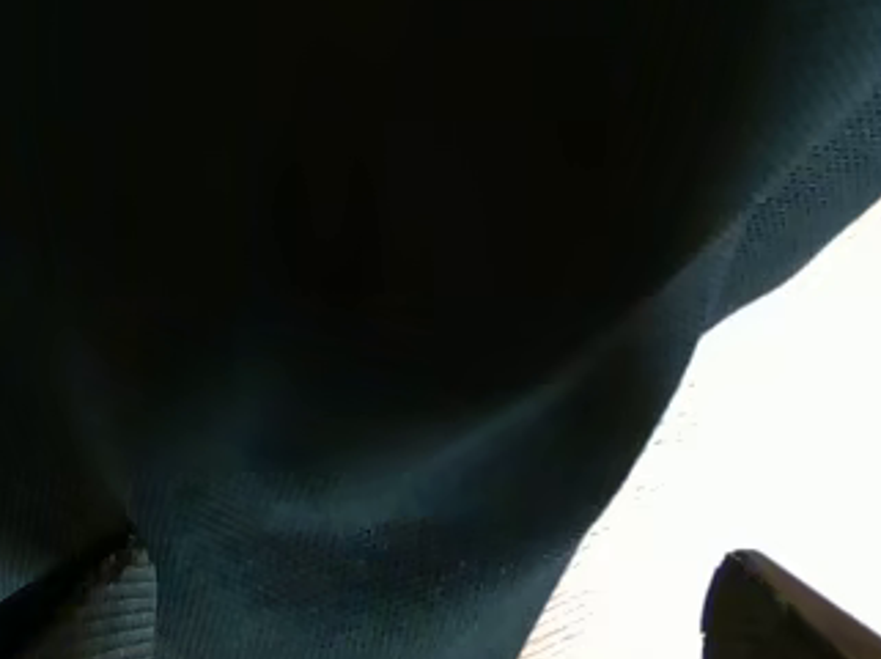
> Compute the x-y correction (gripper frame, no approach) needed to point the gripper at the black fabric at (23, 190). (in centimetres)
Left: 4.5 cm and up: 3.7 cm.
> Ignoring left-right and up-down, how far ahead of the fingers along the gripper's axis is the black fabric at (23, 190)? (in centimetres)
2.0 cm.
